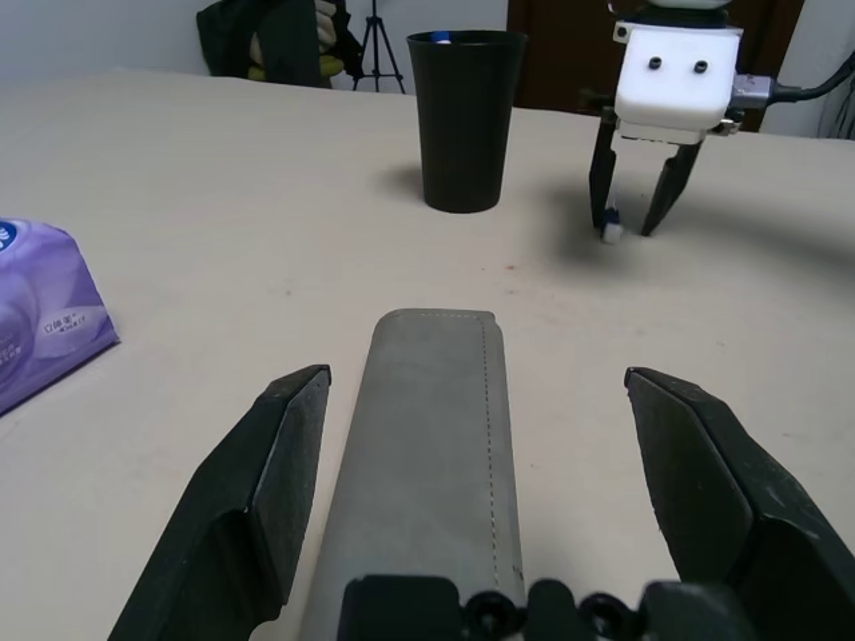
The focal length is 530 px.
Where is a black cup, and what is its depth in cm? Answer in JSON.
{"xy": [468, 76], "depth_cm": 33.5}
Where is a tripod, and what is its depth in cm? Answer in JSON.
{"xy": [376, 26], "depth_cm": 223.5}
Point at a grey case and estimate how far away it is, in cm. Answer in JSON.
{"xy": [425, 490], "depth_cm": 16.0}
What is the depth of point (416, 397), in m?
0.19
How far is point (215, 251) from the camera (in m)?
0.35
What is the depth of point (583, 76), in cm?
203.9
